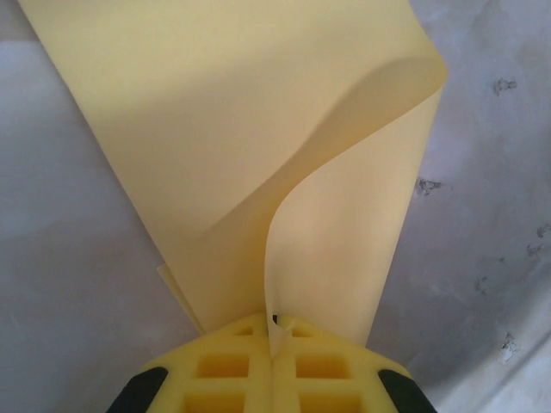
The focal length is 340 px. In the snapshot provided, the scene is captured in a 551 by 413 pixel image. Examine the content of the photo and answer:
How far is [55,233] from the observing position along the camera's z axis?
0.070 m

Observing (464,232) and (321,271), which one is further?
(464,232)

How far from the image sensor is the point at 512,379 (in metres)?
0.158

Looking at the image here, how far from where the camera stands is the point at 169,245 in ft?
0.261

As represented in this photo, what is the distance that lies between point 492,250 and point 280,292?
100mm

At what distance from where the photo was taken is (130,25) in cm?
7.0

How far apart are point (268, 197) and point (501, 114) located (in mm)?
104

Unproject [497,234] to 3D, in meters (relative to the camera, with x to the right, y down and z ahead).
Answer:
(0.093, 0.010, 0.137)

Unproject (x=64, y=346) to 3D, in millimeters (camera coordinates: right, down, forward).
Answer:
(-45, 30, 73)

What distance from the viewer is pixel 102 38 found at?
68 mm

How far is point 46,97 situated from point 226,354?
0.209 feet

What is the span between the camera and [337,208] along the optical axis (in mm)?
98

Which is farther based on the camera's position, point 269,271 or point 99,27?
point 269,271

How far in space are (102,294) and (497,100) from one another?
14.7 cm

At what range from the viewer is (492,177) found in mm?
131

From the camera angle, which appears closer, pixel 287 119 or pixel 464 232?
pixel 287 119

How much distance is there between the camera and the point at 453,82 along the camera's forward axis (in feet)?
0.378
